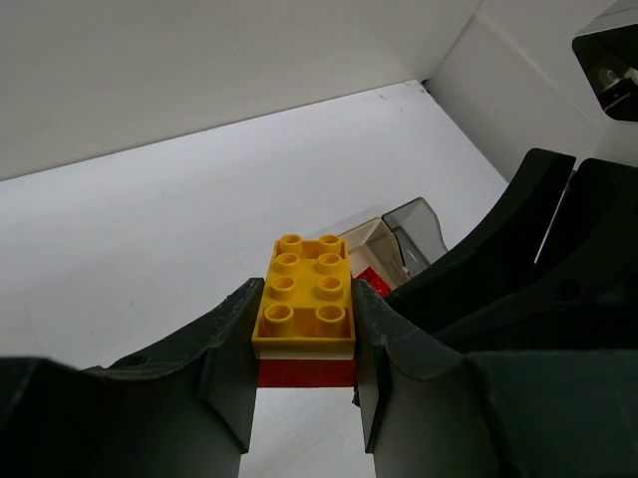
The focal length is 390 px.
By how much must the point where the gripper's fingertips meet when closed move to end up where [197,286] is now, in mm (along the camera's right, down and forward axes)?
(-135, 31, 292)

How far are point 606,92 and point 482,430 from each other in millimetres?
176

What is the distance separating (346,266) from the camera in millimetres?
150

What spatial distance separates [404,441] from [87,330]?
1.352ft

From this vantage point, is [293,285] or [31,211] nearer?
[293,285]

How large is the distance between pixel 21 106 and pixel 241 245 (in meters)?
0.260

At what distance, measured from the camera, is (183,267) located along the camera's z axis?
1.467 ft

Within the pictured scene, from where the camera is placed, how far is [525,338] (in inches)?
5.00

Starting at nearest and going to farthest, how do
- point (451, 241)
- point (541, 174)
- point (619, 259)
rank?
1. point (619, 259)
2. point (541, 174)
3. point (451, 241)

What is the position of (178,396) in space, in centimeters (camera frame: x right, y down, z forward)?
(-2.2, 2.4, 6.1)

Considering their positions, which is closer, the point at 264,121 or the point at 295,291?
the point at 295,291

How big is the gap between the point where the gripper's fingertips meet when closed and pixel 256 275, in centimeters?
32.9

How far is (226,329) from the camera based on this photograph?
0.312 ft

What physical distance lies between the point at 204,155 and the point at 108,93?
13.9cm

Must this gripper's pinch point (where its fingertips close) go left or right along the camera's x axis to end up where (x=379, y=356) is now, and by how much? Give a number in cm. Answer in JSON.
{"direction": "right", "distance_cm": 1.7}

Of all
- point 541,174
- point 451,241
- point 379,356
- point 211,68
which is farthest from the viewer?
point 451,241

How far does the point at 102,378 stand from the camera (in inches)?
1.64

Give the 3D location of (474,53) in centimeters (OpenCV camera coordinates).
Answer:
(28.0, -35.3, 71.2)

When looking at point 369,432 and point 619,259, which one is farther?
point 619,259

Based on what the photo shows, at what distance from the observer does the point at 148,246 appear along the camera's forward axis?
0.446m

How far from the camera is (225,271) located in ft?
1.509

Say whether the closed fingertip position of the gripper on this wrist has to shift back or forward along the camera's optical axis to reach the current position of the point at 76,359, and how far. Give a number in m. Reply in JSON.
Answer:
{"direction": "forward", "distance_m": 0.223}

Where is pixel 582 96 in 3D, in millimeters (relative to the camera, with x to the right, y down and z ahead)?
(406, -231, 601)

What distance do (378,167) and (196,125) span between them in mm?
277

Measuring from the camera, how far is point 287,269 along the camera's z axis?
145 mm

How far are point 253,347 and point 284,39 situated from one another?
0.474 meters

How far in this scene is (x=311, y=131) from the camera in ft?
2.002
